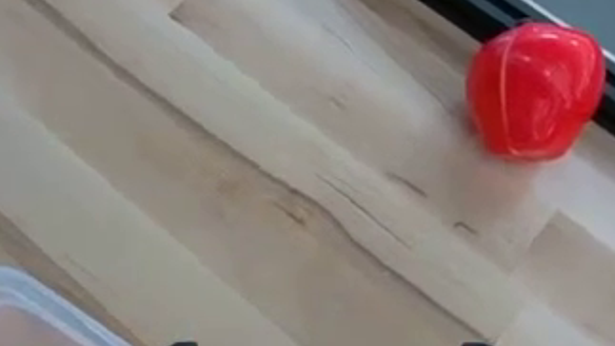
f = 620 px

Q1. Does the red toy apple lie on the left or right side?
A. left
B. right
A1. B

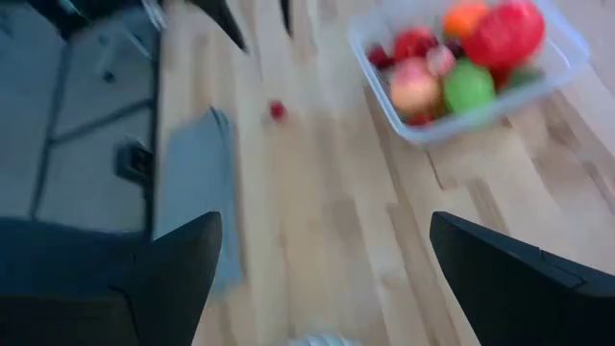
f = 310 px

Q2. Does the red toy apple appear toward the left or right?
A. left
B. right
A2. B

